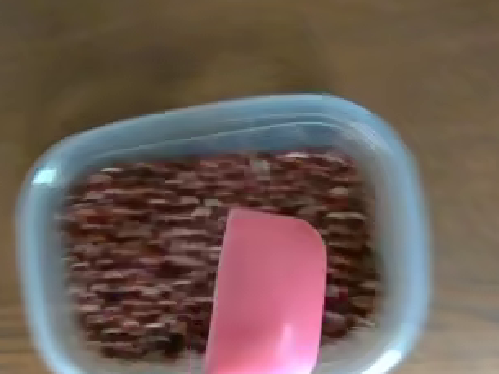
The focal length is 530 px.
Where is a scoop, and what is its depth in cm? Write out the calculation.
Pixel: (267, 316)
Edges: (213, 310), (319, 326)
Apparent span = √((319 − 213)² + (326 − 310)²) = 107 px
Actual span ≈ 2.3 cm
Distance = focal length × actual span / apparent span = 530 × 2.3 / 107 = 11.4 cm
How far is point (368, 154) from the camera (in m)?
0.204
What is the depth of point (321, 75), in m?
0.271
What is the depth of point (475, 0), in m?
0.255
